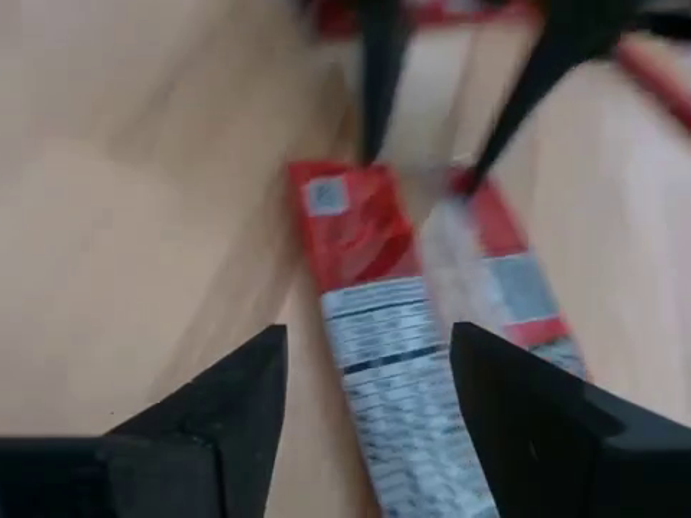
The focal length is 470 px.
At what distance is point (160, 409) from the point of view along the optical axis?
6.4cm

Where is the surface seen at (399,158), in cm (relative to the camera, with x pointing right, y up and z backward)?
(2.3, 4.3, -20.0)

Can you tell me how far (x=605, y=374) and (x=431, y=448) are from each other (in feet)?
0.340

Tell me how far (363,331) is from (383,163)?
0.081 meters

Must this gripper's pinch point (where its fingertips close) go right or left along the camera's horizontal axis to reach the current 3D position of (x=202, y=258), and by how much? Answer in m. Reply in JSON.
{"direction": "left", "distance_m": 0.051}

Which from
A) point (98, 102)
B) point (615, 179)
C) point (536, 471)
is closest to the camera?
point (536, 471)

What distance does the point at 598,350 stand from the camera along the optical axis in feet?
0.664

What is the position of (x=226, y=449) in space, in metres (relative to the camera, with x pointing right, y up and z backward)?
(-0.016, -0.026, -0.061)

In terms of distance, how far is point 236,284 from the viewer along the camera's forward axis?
0.482 ft

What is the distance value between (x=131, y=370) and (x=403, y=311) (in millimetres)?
83

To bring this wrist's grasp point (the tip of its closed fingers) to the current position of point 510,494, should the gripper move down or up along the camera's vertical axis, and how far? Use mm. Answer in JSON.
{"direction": "down", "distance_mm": 22}

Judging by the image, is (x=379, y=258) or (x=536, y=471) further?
(x=379, y=258)

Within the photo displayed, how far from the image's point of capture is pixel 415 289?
0.157 m

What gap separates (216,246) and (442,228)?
3.38 inches

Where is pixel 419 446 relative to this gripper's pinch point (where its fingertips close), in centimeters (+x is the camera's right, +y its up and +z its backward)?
(1.6, -3.5, -2.6)

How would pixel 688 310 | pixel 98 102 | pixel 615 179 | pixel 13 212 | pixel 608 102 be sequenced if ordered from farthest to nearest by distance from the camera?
pixel 608 102 > pixel 615 179 > pixel 688 310 > pixel 98 102 > pixel 13 212

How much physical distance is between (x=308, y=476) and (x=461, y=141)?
0.163m

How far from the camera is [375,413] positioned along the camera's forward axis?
134mm

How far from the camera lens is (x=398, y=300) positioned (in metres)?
0.153

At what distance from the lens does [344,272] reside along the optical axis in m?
0.151

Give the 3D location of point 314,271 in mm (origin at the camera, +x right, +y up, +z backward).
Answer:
(-11, -4, -155)

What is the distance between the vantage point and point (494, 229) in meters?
0.190

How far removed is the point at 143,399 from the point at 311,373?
4.9cm

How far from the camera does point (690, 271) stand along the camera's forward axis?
0.849 ft

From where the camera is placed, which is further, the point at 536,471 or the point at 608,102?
the point at 608,102

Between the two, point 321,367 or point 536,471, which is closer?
point 536,471

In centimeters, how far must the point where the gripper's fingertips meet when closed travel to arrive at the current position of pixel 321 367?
4.2
